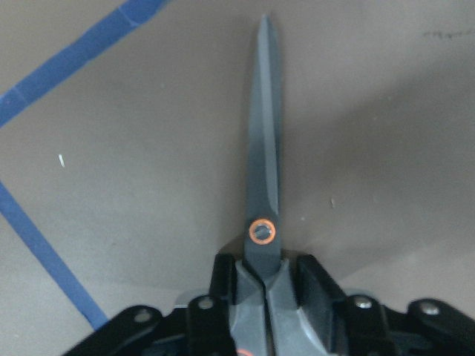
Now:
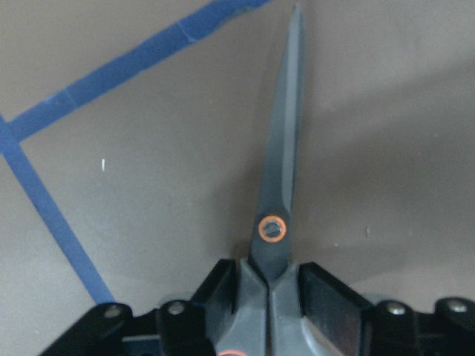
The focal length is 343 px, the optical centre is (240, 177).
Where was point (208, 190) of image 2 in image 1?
[170, 175]
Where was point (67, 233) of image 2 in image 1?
[35, 233]
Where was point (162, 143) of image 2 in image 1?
[118, 133]
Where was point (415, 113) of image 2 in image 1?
[366, 78]
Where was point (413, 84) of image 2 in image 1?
[361, 49]
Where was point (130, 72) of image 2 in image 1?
[78, 63]
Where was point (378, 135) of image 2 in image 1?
[332, 103]
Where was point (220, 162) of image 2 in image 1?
[179, 146]
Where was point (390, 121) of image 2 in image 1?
[341, 88]
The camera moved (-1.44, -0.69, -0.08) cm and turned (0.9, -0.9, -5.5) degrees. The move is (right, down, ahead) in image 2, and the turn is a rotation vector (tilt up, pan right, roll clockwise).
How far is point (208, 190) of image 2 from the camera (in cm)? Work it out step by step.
Same point in image 1: (170, 175)
Lens distortion: small
Corrected for the turn = (170, 175) rotated by (-0.9, 0.9, 5.5) degrees = (176, 174)
Parallax in x = 176 - 208 = -32 px
Pixels from centre = 176 - 240 = -64 px
Depth = (focal length × move right - pixels from centre × move ahead) / parallax = (343 × (-1.44) - (-64) × (-0.08)) / (-32) = (-493.92 - 5.12) / (-32) = -499.04 / (-32) = 15.6 cm
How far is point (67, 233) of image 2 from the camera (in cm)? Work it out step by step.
Same point in image 1: (35, 233)
Lens distortion: small
Corrected for the turn = (35, 233) rotated by (-0.9, 0.9, 5.5) degrees = (37, 218)
Parallax in x = 37 - 67 = -30 px
Pixels from centre = 37 - 240 = -203 px
Depth = (focal length × move right - pixels from centre × move ahead) / parallax = (343 × (-1.44) - (-203) × (-0.08)) / (-30) = (-493.92 - 16.24) / (-30) = -510.16 / (-30) = 17.0 cm
